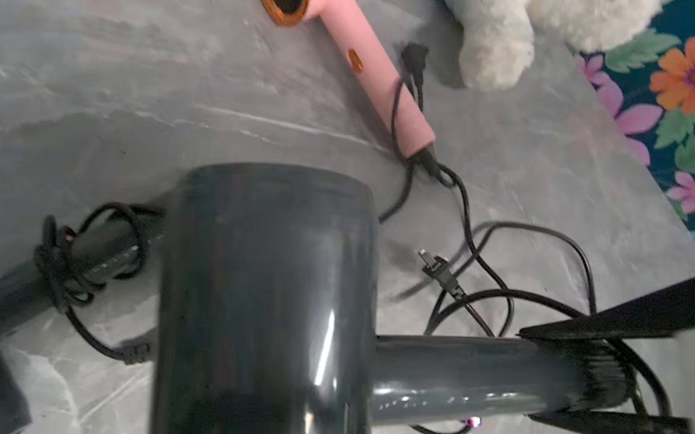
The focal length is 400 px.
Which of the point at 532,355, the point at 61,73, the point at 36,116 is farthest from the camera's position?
the point at 61,73

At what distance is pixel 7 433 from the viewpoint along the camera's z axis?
0.552 feet

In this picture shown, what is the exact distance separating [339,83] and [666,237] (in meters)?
0.467

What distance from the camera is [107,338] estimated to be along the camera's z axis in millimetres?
246

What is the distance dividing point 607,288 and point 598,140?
0.200 metres

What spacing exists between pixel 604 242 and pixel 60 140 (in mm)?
585

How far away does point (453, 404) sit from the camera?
0.148 metres

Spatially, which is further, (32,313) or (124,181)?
(124,181)

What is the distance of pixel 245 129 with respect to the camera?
359 mm

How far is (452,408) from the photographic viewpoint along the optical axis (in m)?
0.148

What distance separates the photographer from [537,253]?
47.4 cm

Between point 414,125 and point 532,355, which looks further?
point 414,125

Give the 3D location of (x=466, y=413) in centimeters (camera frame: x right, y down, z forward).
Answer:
(4.3, 6.9, 15.3)

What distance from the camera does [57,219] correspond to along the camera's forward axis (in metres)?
0.257

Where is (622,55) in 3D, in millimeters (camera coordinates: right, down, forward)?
(383, -212, 679)

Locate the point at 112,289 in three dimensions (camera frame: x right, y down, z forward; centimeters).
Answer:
(-17.0, 4.9, 25.8)

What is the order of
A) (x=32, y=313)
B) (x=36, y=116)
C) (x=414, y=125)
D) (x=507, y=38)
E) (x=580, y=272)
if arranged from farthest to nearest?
(x=580, y=272) > (x=507, y=38) > (x=414, y=125) > (x=36, y=116) > (x=32, y=313)

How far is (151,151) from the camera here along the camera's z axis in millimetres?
309

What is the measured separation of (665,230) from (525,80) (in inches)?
9.99

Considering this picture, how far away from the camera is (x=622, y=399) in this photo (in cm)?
20.4

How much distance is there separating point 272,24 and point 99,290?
0.309m

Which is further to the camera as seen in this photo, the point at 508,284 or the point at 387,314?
the point at 508,284

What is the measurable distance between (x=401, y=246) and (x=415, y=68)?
198 millimetres
